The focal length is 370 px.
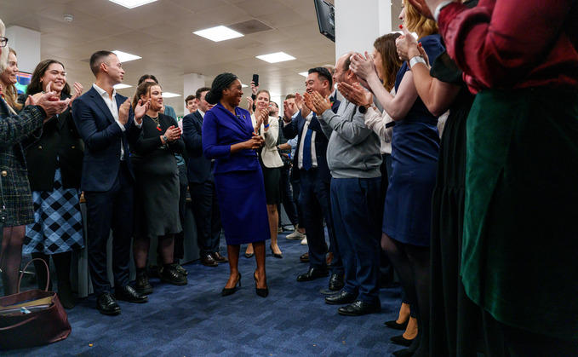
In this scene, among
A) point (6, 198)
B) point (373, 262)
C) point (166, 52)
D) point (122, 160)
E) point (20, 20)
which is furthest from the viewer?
point (166, 52)

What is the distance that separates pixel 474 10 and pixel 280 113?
563 inches

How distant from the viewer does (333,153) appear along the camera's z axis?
2.13m

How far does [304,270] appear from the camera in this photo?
3.06 m

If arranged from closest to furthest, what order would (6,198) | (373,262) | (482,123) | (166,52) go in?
(482,123) → (6,198) → (373,262) → (166,52)

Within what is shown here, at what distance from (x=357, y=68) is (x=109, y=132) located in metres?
1.53

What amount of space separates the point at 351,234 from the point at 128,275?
153 centimetres

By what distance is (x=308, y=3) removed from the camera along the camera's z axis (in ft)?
17.8

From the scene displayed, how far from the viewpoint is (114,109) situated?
2.43 meters

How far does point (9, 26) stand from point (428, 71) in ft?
23.2

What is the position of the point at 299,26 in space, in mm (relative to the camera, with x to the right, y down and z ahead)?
(179, -2657, 6500)

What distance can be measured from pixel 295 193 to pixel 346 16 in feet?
6.15

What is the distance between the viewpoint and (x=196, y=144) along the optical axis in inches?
128

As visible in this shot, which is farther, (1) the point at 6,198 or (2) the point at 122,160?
(2) the point at 122,160

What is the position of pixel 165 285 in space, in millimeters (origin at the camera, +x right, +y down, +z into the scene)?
(-931, 803, 2797)

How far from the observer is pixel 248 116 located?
2.72 m

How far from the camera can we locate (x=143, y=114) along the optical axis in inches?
96.7

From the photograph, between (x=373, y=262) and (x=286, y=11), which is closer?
(x=373, y=262)

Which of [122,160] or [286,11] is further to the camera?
[286,11]

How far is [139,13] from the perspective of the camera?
555 cm

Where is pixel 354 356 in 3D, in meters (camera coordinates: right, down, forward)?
(0.28, 0.76, 1.58)

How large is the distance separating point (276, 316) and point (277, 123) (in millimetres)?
2186

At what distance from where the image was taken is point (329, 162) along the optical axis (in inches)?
85.0
